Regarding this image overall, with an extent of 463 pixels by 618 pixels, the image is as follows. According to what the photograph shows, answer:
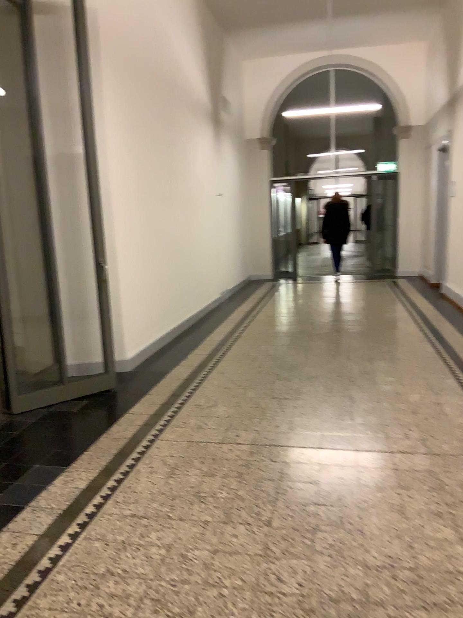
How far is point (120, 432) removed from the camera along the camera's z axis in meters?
3.30

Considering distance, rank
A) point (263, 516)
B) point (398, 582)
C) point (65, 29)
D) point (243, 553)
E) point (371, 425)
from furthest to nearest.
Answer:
point (65, 29) > point (371, 425) > point (263, 516) > point (243, 553) > point (398, 582)

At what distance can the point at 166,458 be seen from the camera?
9.77 ft

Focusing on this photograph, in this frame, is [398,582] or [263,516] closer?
[398,582]

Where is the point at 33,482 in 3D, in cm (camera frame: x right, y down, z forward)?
(-106, 97, 277)

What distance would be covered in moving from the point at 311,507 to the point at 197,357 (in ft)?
8.15

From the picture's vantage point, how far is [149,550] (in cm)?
216

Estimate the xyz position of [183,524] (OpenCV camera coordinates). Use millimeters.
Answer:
(-214, 1004, 2328)

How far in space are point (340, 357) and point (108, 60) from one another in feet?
10.8

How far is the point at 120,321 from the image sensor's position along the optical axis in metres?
4.38

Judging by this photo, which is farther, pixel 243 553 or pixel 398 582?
pixel 243 553

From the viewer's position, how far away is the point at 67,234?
451 cm

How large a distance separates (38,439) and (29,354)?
156 centimetres

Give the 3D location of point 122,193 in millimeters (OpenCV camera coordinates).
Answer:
(-937, -950, 4473)

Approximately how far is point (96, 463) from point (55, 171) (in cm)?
265

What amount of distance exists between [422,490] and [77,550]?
166 centimetres

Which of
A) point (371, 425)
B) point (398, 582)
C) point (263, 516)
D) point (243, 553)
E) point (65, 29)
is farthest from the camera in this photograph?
point (65, 29)

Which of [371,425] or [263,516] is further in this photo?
[371,425]

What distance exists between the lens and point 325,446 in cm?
307

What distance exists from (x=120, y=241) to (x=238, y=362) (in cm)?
149

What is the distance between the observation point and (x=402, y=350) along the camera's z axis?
4.79 m

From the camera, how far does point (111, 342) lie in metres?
4.25

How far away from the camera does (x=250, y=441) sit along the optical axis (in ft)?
10.3
